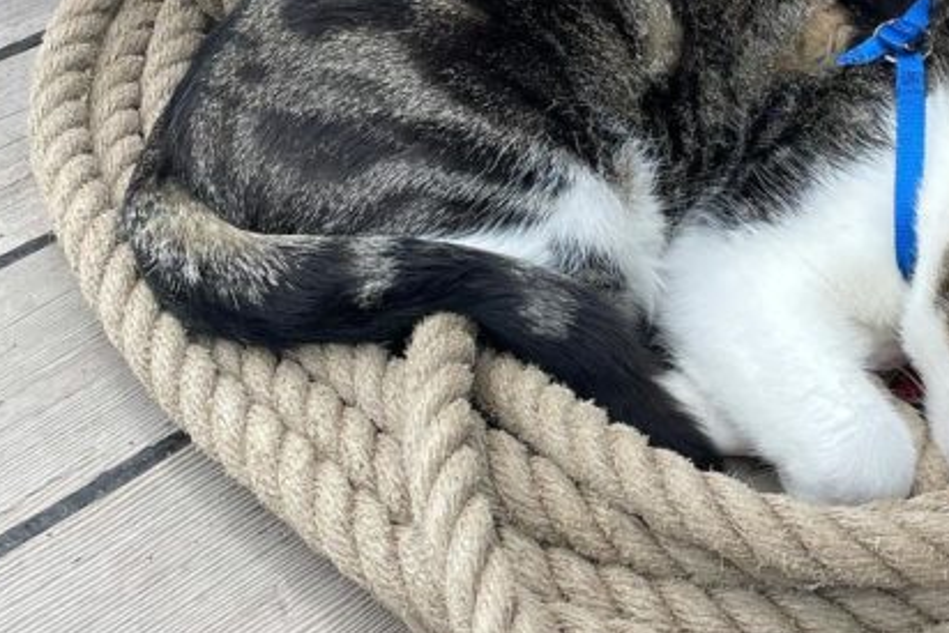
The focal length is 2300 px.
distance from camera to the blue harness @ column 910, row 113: 0.91 meters
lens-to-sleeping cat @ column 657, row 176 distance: 0.92 meters
